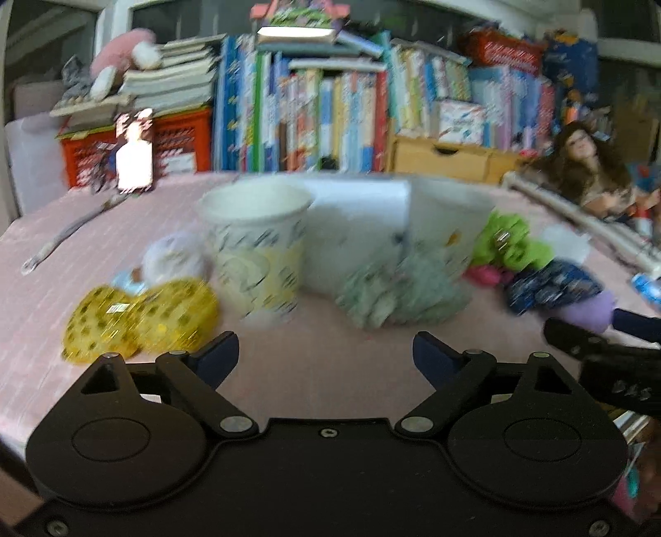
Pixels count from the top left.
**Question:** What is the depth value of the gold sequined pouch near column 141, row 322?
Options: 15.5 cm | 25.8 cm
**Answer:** 15.5 cm

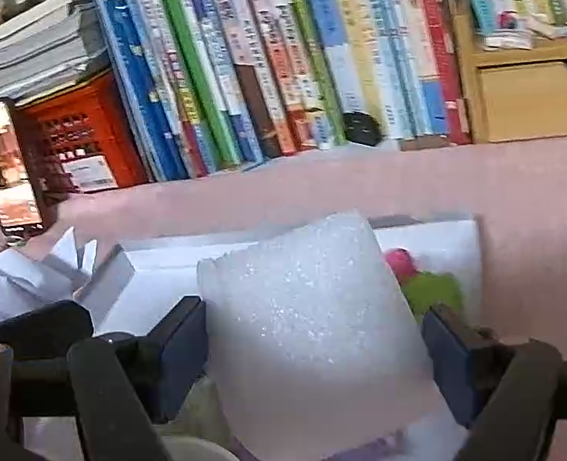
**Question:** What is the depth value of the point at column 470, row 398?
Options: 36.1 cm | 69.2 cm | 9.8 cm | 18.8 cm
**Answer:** 9.8 cm

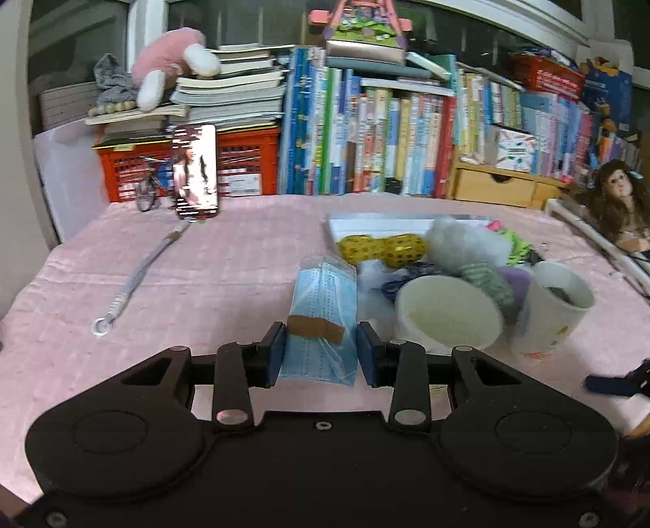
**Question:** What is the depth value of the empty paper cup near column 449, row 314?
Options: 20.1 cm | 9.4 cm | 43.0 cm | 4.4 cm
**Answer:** 20.1 cm

